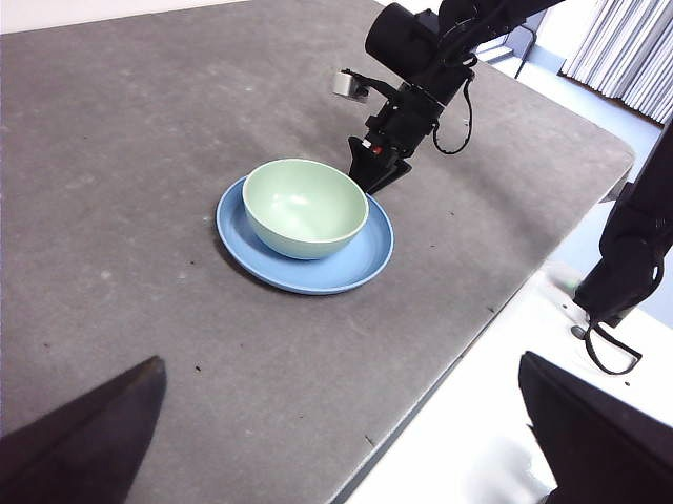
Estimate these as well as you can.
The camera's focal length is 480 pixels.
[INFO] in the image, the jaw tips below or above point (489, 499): above
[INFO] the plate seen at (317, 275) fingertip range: 387 millimetres
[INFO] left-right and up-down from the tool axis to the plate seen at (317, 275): 30 millimetres left and 130 millimetres down
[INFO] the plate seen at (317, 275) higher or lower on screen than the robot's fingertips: higher
